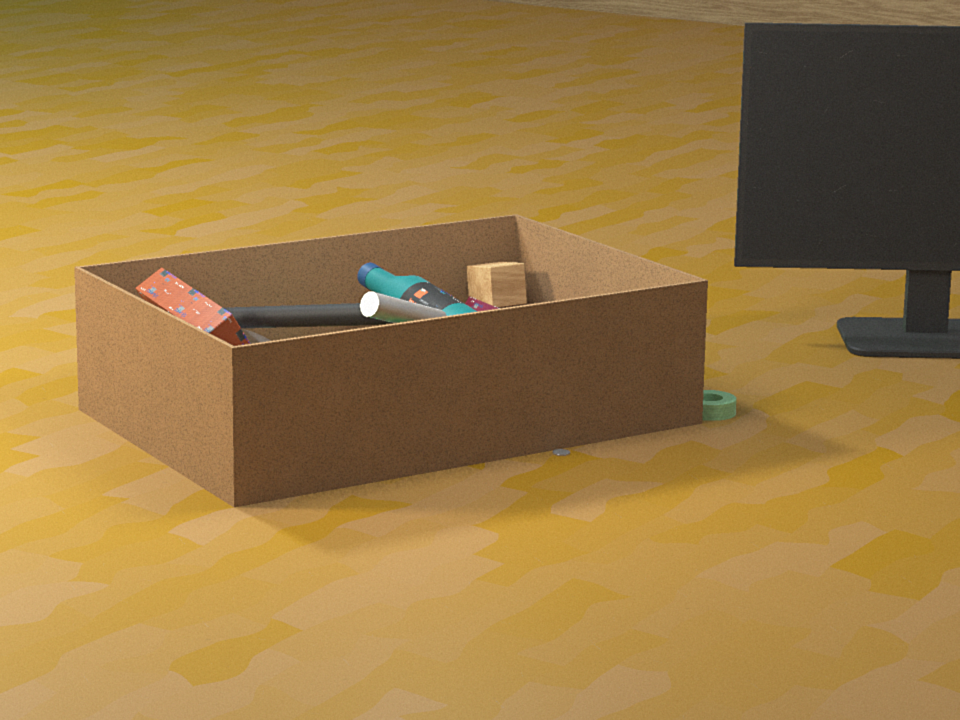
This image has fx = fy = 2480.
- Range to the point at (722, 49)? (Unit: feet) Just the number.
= 18.7
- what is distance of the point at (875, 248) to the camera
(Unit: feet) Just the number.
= 10.5
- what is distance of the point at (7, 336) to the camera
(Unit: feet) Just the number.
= 10.4
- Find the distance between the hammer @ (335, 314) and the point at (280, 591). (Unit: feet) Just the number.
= 1.7
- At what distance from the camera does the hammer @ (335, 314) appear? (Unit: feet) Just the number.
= 9.0
